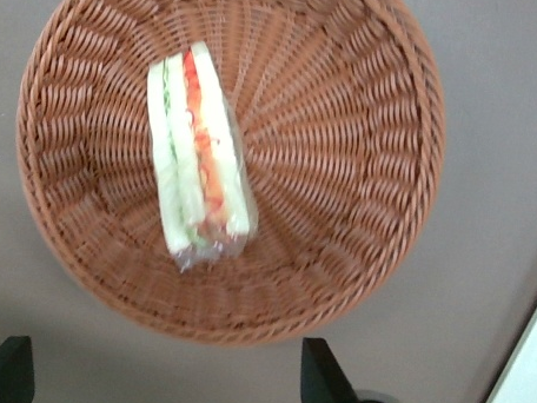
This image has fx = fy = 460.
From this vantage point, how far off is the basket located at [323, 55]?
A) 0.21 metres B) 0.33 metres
B) 0.33 metres
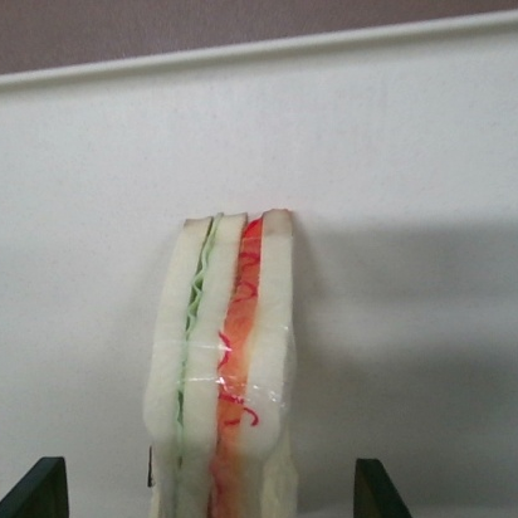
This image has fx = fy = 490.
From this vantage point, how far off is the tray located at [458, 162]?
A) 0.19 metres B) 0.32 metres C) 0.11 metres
A) 0.19 metres
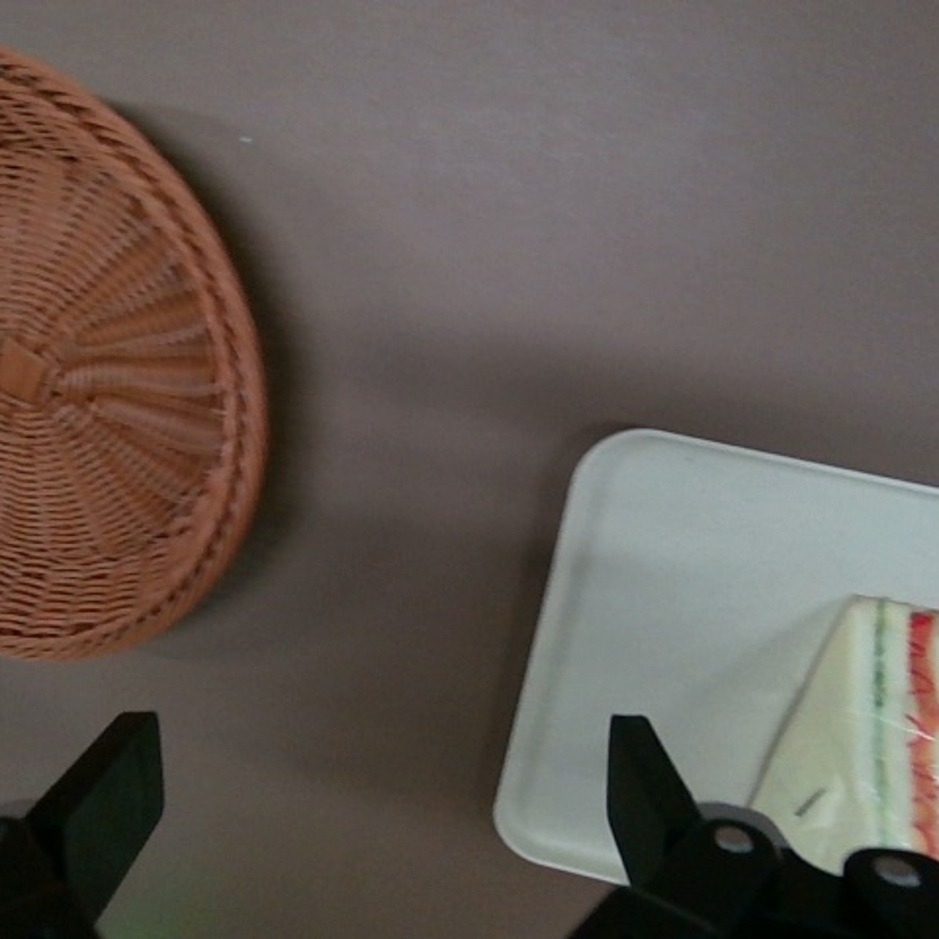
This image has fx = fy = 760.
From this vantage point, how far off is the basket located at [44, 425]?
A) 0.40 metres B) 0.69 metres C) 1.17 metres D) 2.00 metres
A) 0.40 metres
